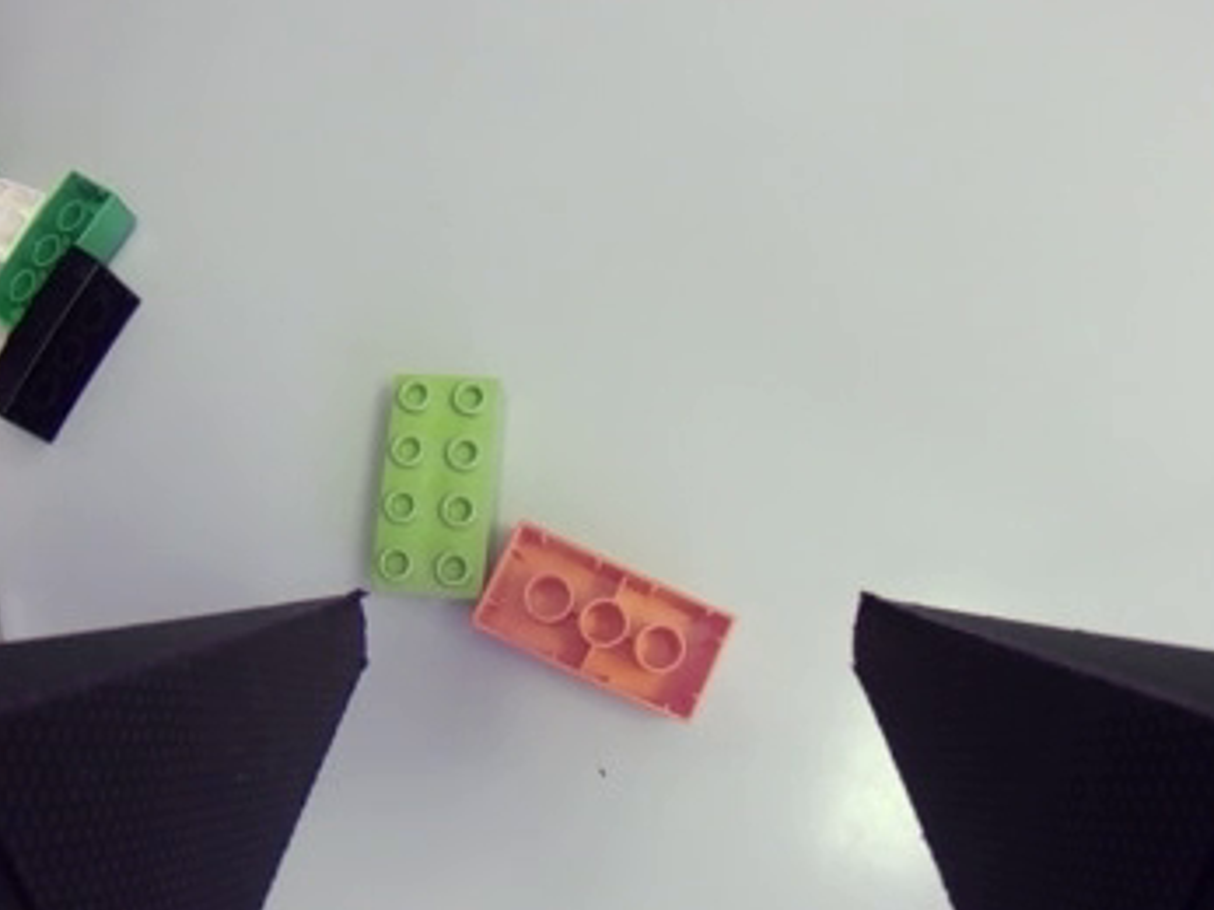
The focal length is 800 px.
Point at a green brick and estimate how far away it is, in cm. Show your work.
Position in the image: (446, 414)
Opposite edges: (426, 592), (450, 376)
Apparent size = √((450 − 426)² + (592 − 376)²) = 217 px
Actual size ≈ 6.1 cm
Depth = focal length × actual size / apparent size = 800 × 6.1 / 217 = 22.5 cm
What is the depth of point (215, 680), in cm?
7.2
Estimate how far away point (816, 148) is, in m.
0.276
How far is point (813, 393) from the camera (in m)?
0.246
